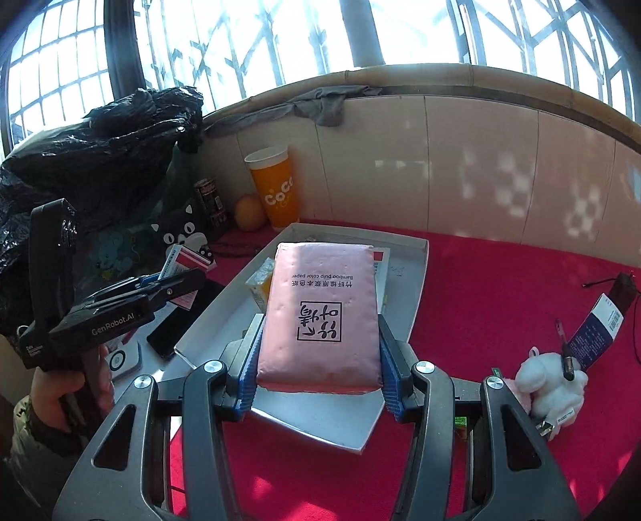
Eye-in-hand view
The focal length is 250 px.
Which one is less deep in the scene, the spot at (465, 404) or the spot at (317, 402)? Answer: spot at (465, 404)
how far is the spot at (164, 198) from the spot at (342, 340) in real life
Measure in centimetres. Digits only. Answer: 57.5
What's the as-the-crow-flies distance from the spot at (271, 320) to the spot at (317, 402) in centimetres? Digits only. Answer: 17.9
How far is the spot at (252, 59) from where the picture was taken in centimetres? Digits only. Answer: 51.7
